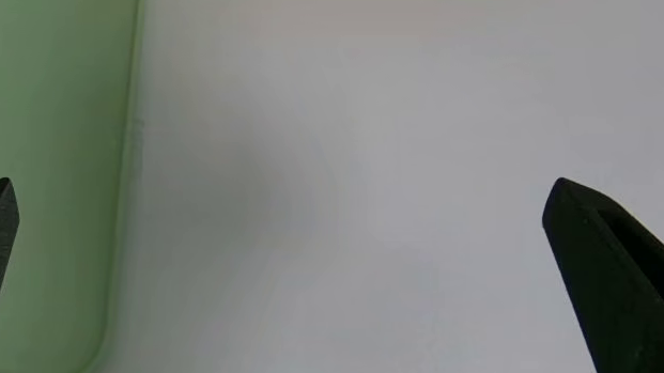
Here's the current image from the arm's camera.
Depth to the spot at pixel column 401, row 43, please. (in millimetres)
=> 369 mm, roughly.
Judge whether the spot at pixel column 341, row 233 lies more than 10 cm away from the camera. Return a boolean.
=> true
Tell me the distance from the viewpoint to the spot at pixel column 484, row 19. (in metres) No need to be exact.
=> Maybe 0.37 m.
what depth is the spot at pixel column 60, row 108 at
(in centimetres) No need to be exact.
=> I'd say 35 cm.
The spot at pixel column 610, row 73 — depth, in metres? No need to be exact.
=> About 0.37 m from the camera.
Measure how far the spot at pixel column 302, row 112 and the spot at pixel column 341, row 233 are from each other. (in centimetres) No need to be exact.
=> 6 cm
